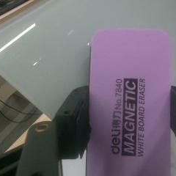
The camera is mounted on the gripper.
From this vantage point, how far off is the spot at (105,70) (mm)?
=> 84
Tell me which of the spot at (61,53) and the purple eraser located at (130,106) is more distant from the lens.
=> spot at (61,53)
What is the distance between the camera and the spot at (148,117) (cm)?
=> 7.8
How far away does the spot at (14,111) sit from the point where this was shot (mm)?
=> 1637
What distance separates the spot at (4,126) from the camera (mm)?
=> 1538
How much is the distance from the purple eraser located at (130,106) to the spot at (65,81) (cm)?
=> 5.3
